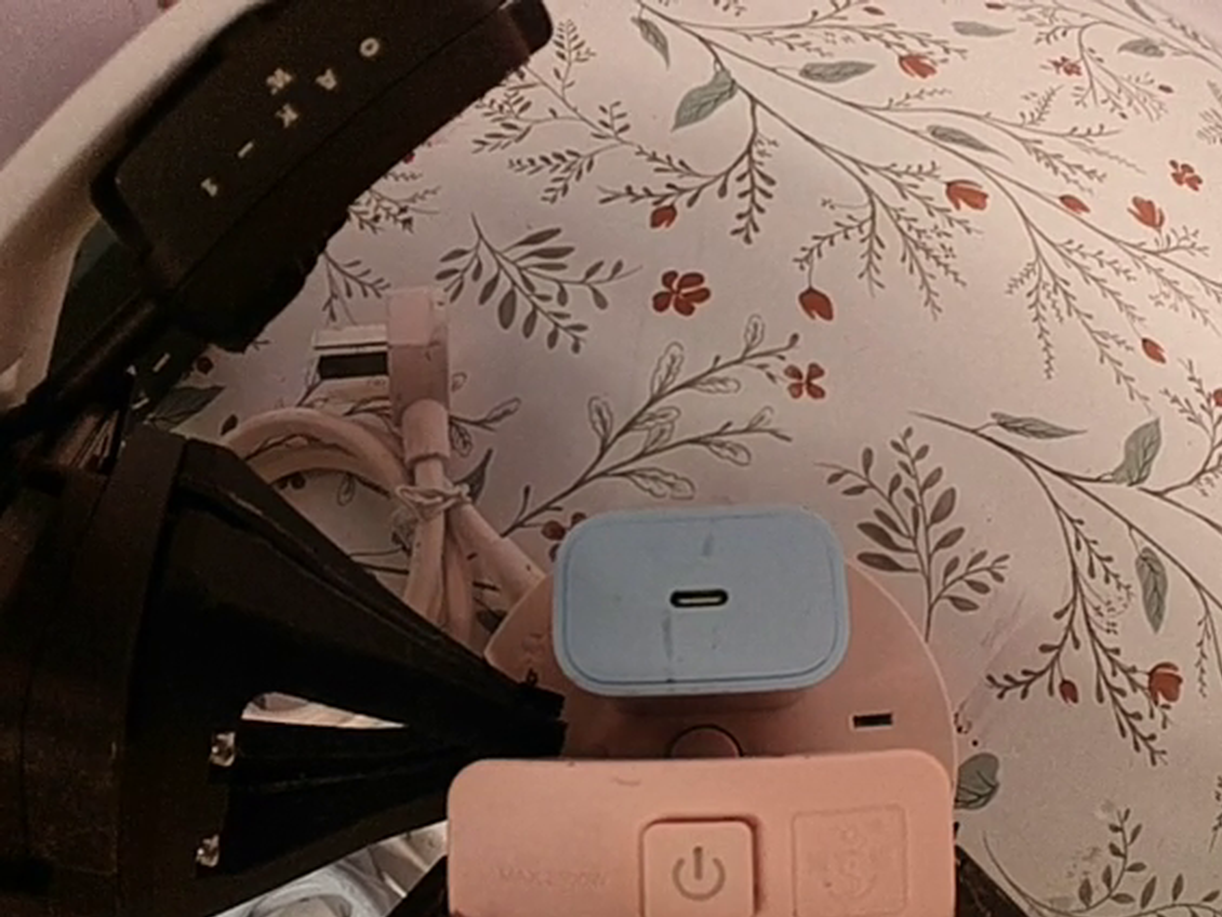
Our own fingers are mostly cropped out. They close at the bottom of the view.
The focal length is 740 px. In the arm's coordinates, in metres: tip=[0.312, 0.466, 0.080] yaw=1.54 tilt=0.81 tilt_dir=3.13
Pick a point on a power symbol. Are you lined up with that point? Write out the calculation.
Power symbol: pixel (704, 885)
Going straight down, the gripper lands at: (705, 891)
Offset right in the image ≈ 0.000 m
Offset up in the image ≈ 0.004 m
Image right, in the arm's axes = (cos(yaw), sin(yaw)) = (cos(1.54), sin(1.54)) = (0.031, 1.000)
Image up, in the arm's axes = (-sin(yaw), cos(yaw)) = (-1.000, 0.031)
Move = offset right × image right + offset up × image up = 0.000 × (0.031, 1.000) + 0.004 × (-1.000, 0.031) = (-0.004, 0.000) m
Target = tip + move = (0.312, 0.466) + (-0.004, 0.000) = (0.308, 0.466) m
Distance to move = √((-0.004)² + 0.000²) = 0.004 m
Lined up (within 0.02 m)? 0.004 < 0.02, so yes
